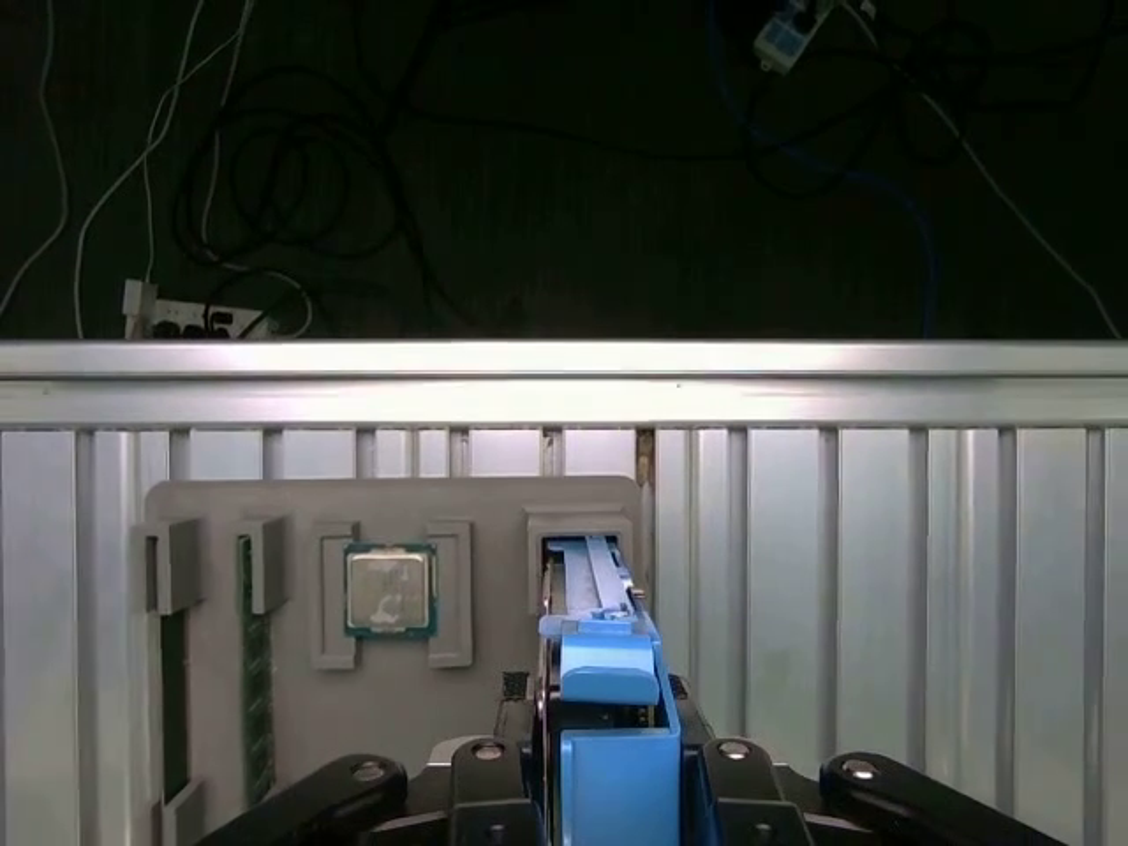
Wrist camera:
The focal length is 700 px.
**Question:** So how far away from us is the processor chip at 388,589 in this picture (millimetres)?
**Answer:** The processor chip at 388,589 sits about 277 millimetres away.

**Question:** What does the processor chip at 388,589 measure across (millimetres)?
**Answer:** Looks like 37 millimetres.

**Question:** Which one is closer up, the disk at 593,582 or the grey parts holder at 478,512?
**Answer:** The nearer one is the disk.

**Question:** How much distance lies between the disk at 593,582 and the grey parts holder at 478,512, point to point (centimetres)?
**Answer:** Roughly 10.6 centimetres.

